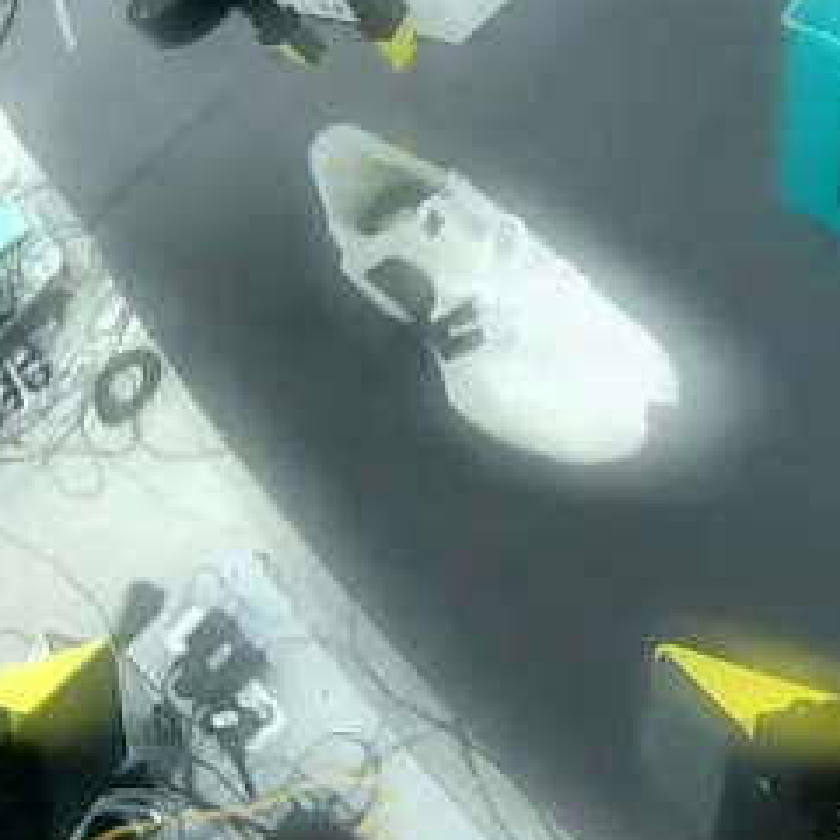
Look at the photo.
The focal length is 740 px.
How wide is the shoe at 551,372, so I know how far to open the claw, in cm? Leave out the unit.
9.3

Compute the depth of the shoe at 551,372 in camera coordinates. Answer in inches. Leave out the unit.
15.9

